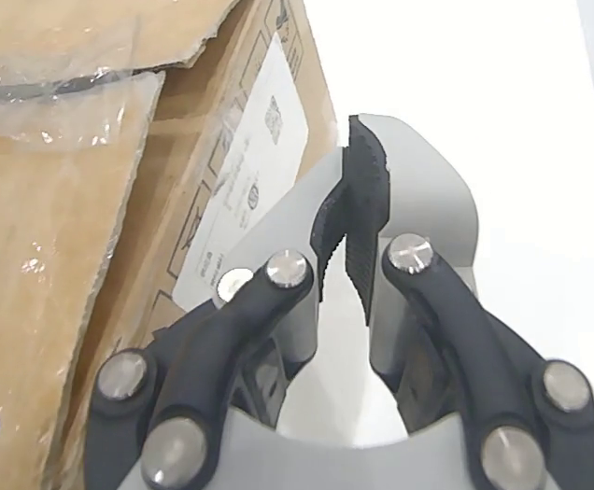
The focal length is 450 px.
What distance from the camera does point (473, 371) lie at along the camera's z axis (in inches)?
2.73

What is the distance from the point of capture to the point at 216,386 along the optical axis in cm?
7.3

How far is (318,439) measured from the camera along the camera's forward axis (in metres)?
0.26

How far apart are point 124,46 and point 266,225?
0.356ft

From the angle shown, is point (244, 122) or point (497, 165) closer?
point (244, 122)

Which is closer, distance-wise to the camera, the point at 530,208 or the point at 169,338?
the point at 169,338

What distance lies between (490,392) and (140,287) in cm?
10.9

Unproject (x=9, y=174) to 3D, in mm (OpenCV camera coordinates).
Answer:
(-99, -24, 162)

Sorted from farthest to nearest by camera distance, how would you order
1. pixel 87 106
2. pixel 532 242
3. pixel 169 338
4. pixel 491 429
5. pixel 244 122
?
pixel 532 242, pixel 244 122, pixel 87 106, pixel 169 338, pixel 491 429

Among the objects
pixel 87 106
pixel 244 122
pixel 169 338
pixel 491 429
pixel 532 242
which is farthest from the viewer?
pixel 532 242

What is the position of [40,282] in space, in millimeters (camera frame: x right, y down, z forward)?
(-75, 10, 144)

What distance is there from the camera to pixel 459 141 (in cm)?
31.4

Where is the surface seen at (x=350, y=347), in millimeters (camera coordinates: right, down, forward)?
(30, 59, 277)

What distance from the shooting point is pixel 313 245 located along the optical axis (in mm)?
100

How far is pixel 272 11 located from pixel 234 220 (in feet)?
0.33

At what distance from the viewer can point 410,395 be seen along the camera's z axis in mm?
92

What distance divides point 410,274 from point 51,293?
10.8cm

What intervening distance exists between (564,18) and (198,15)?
334 millimetres

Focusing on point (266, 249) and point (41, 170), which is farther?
point (41, 170)

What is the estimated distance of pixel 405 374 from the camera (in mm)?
94

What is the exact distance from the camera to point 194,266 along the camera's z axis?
171 mm

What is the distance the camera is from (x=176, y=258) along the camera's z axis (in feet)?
0.52

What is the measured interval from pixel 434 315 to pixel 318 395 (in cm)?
20.7
